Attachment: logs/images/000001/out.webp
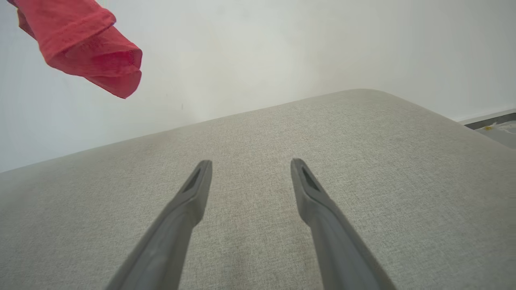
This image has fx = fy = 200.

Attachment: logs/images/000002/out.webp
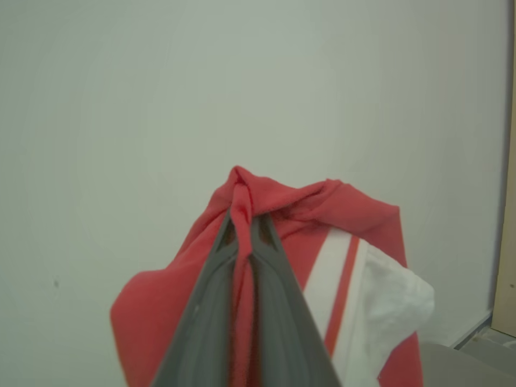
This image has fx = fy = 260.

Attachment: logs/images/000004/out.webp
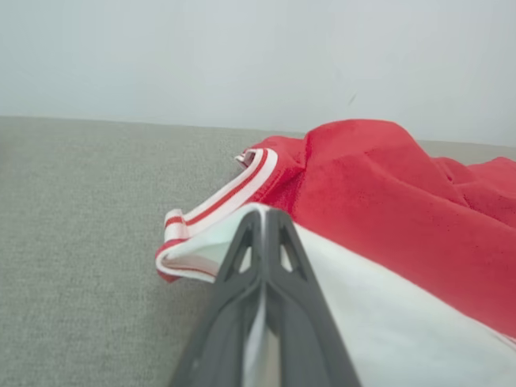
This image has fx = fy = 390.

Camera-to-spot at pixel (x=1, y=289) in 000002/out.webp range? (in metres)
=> 0.286
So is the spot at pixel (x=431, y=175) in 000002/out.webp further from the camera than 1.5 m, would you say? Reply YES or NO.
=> NO
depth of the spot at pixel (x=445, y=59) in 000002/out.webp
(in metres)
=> 0.670
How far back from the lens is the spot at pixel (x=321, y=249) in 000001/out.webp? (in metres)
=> 0.069
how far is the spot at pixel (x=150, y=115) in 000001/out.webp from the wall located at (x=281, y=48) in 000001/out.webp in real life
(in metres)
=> 0.419
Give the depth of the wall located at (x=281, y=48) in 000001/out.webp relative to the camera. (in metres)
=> 0.527
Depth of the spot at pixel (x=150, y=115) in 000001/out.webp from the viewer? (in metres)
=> 0.570
